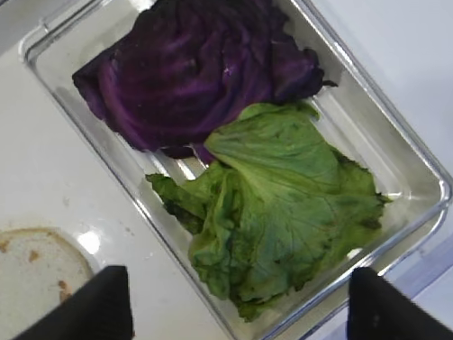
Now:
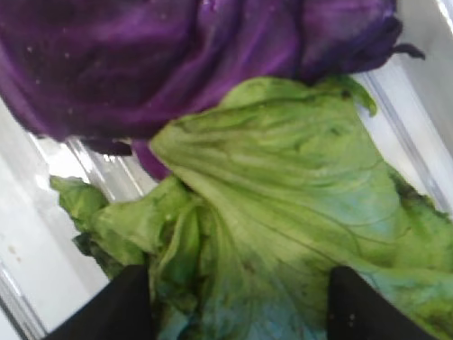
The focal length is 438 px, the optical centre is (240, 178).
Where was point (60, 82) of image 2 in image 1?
[156, 119]
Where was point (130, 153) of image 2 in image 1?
[190, 153]
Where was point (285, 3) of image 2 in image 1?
[262, 68]
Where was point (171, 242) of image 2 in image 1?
[219, 190]
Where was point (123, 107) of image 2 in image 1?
[189, 127]
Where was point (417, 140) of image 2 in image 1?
[345, 131]
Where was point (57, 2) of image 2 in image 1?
[154, 81]
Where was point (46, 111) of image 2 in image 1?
[147, 135]
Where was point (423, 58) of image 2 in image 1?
[337, 86]
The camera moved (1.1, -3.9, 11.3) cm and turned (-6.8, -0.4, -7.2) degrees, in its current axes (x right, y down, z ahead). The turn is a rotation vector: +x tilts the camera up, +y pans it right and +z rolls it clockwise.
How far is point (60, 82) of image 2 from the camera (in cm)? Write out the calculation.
Same point in image 1: (156, 119)
Lens distortion: small
Corrected for the turn = (156, 119) rotated by (6.8, 0.4, 7.2) degrees = (169, 55)
Shift in x = 169 - 60 = 109 px
Pixels from centre = 169 - 240 = -71 px
Depth = (focal length × move right - pixels from centre × move ahead) / shift = (438 × 1.1 - (-71) × 11.3) / 109 = (481.8 - (-802.3)) / 109 = 1284.1 / 109 = 11.8 cm
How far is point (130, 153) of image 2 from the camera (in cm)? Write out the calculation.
Same point in image 1: (190, 153)
Lens distortion: small
Corrected for the turn = (190, 153) rotated by (6.8, 0.4, 7.2) degrees = (199, 94)
Shift in x = 199 - 130 = 69 px
Pixels from centre = 199 - 240 = -41 px
Depth = (focal length × move right - pixels from centre × move ahead) / shift = (438 × 1.1 - (-41) × 11.3) / 69 = (481.8 - (-463.3)) / 69 = 945.1 / 69 = 13.7 cm
